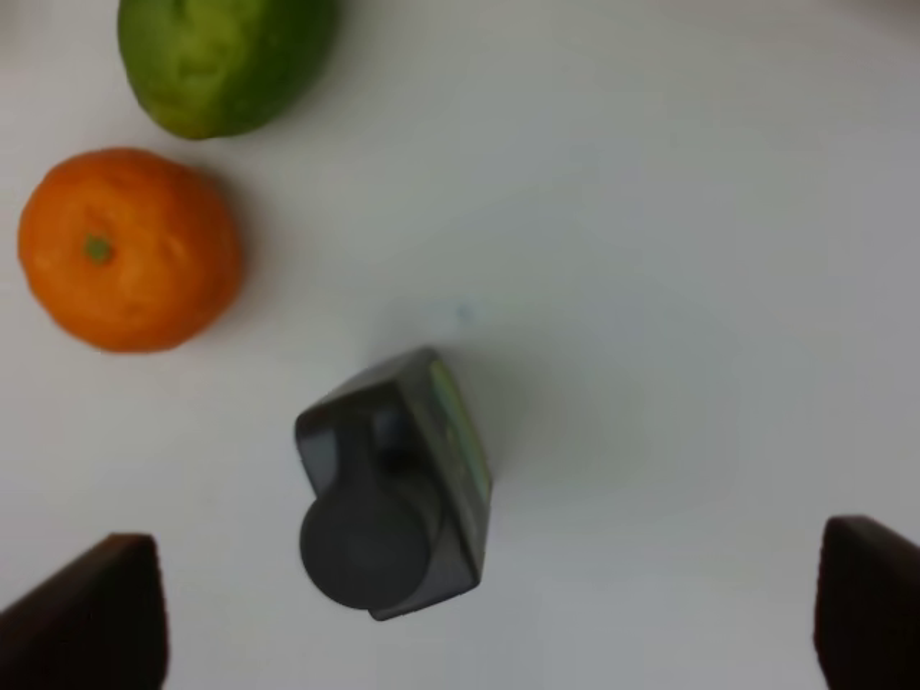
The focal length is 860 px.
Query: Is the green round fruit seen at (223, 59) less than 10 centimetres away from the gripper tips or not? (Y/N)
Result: N
